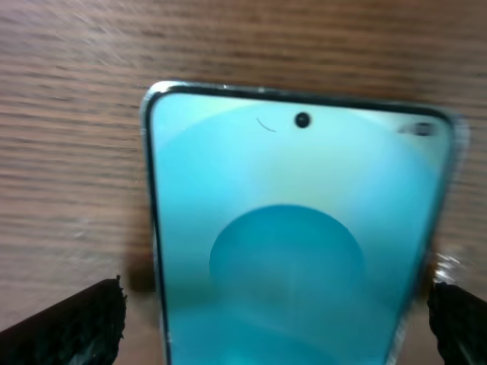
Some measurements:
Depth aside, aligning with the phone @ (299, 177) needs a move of 5 millimeters right and 38 millimeters up.
